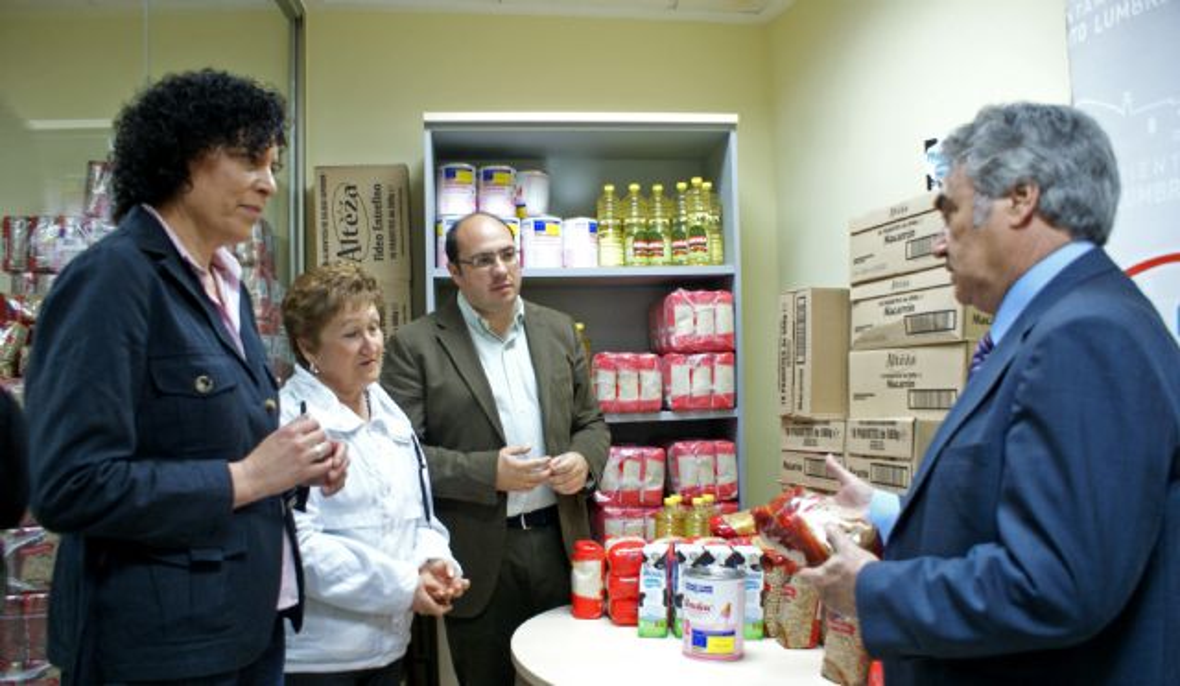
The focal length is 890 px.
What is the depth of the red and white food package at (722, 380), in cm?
307.8
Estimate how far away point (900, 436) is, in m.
2.125
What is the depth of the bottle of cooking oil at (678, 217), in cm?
314.3
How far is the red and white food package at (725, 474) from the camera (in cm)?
310.7
